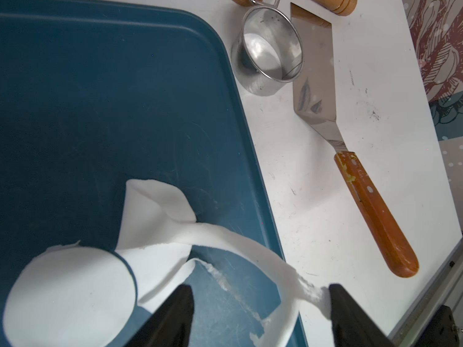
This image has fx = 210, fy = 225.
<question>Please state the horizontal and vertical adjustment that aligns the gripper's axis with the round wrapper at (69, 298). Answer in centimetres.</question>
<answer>12.0 centimetres to the left, 3.5 centimetres down.</answer>
